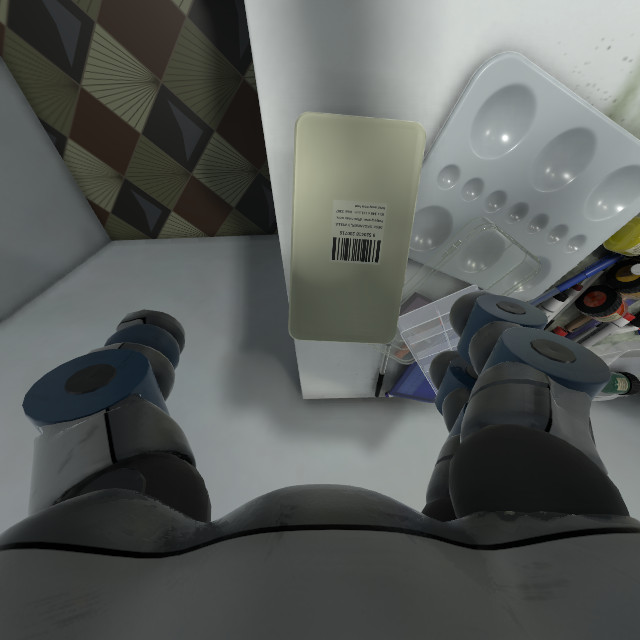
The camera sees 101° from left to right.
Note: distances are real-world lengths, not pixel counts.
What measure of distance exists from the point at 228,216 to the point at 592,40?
3.337 feet

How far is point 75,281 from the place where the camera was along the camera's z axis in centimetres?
84.3

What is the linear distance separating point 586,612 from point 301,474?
424 millimetres

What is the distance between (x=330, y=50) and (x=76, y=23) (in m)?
1.003

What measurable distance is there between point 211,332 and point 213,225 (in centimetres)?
59.1

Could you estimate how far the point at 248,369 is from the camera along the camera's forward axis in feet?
1.800

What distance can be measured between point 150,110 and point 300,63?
3.008ft

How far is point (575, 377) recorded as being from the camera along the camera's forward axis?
59 millimetres

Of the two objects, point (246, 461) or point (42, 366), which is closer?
point (246, 461)

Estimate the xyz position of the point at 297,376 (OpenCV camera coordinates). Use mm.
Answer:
(-46, 115, 531)

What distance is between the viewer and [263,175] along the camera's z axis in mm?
919

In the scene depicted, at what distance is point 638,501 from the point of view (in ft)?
1.164

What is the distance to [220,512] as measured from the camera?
0.363m

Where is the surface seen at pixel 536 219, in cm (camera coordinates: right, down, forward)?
(21.1, -9.8, 25.4)

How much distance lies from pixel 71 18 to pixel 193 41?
30.6cm

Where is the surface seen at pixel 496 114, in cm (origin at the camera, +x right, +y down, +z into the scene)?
(14.0, -16.3, 20.6)

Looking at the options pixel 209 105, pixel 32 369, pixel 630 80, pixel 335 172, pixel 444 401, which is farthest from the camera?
pixel 209 105

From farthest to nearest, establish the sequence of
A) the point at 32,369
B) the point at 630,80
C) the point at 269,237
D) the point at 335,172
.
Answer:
the point at 269,237 → the point at 32,369 → the point at 630,80 → the point at 335,172

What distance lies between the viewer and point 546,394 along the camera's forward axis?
0.053m

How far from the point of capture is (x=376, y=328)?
0.197 m

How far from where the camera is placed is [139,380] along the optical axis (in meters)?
0.069

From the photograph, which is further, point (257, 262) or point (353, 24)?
point (257, 262)

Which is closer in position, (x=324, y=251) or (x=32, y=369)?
(x=324, y=251)
